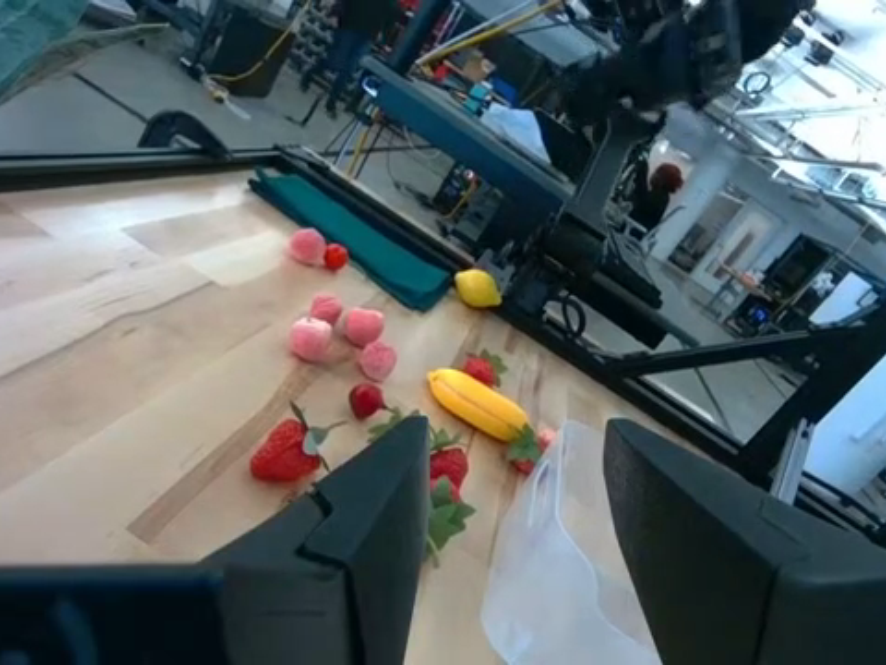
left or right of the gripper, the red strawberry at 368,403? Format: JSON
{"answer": "left"}
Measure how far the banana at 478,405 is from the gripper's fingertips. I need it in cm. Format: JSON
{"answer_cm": 31.3}
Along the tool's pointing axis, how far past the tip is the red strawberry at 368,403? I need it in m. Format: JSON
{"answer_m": 0.225}
